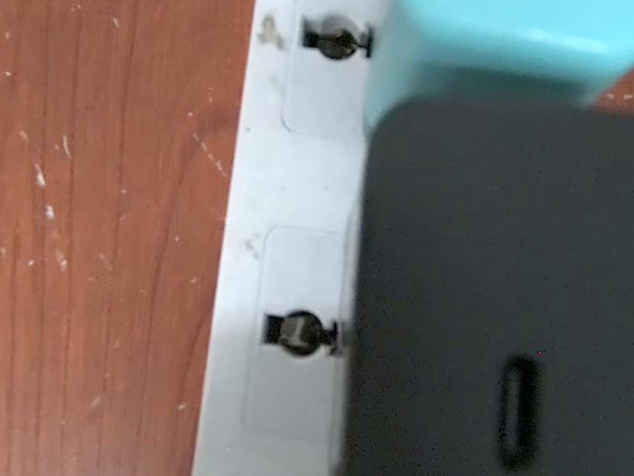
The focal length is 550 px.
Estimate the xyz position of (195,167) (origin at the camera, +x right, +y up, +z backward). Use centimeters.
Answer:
(-2.7, 1.4, -12.6)

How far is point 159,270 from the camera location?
0.407ft

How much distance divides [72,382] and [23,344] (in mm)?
14

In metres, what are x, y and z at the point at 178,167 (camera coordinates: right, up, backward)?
(-0.031, 0.014, -0.126)

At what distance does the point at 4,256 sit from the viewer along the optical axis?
0.13m

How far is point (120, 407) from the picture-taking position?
121 mm

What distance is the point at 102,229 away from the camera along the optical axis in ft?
0.41

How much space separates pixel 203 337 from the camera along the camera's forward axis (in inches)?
4.76

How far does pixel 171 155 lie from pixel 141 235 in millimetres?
18

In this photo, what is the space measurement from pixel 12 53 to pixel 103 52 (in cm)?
2.1

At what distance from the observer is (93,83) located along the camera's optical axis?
5.12 inches

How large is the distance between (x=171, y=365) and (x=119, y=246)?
2.8 centimetres

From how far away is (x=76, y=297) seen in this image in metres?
0.12

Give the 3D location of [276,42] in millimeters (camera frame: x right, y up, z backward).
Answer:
(-7, 31, -98)

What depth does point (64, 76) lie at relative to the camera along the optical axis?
0.429 ft

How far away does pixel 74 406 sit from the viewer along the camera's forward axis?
4.77 inches
